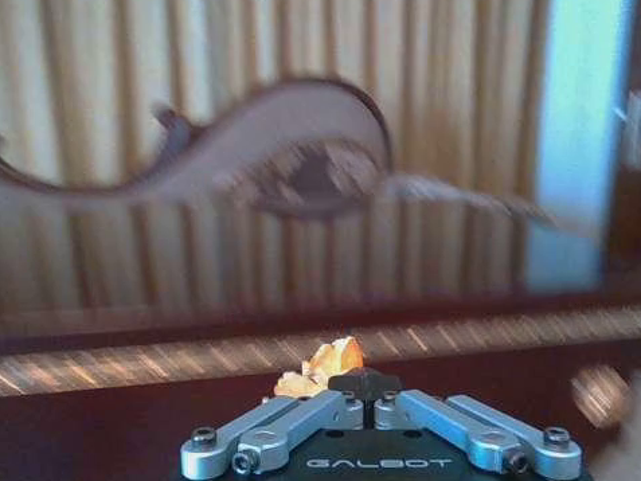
Prompt: Report the depth value at point column 436, row 149. [m] Answer in JSON.
Response: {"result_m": 2.65}

Prompt: What's the straight distance from point column 109, row 58 over to point column 483, row 159 in m? Answer in JSON.
Response: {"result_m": 1.81}

Prompt: What's the z-distance of point column 444, row 83 from the camera in m? Answer in JSON.
Response: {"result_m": 2.58}

Prompt: How much distance separates the camera from point column 483, row 159 in m? Answer in JSON.
Response: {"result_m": 2.70}

Prompt: Is point column 109, row 58 nearer the camera than point column 303, row 122 is? Answer in JSON.
Response: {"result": false}

Prompt: Need the farther of point column 480, row 22 and point column 195, row 175 from the camera. Answer in JSON.
Response: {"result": "point column 480, row 22"}

